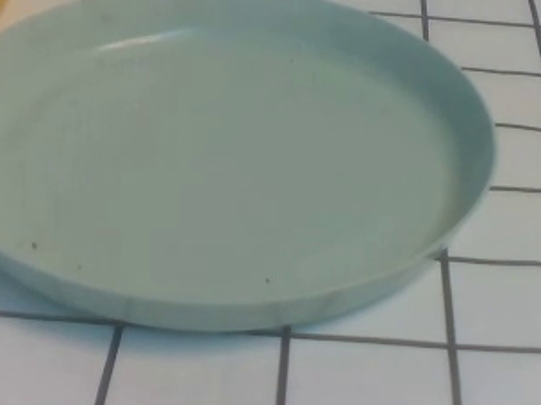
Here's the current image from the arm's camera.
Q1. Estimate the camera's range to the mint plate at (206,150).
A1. ~15.1 in

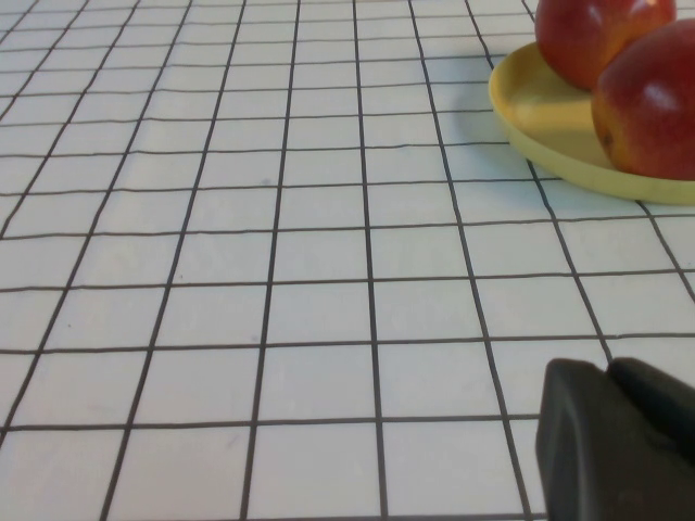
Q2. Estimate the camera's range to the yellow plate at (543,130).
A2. ~16.1 in

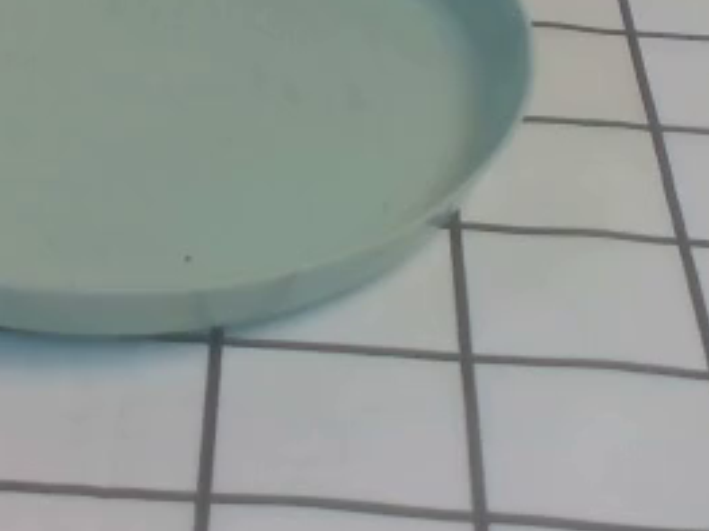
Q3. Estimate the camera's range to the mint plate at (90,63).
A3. ~14.9 in

